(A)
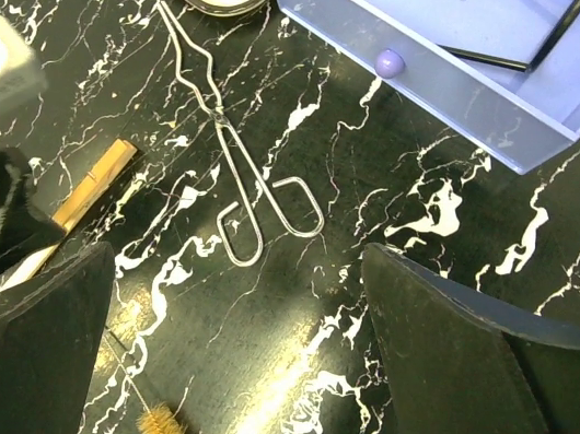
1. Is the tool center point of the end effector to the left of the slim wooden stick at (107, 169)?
No.
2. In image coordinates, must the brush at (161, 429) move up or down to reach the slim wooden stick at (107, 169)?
Up.
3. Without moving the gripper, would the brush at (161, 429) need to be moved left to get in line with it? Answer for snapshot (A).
No.
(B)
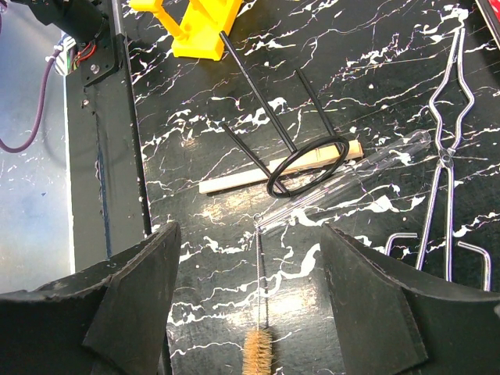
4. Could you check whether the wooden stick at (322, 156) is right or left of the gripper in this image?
Right.
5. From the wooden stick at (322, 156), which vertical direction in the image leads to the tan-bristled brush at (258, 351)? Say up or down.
Down.
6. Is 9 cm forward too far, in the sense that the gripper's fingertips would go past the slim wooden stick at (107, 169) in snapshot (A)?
No.
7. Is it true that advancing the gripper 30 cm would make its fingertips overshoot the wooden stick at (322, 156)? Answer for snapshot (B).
Yes.
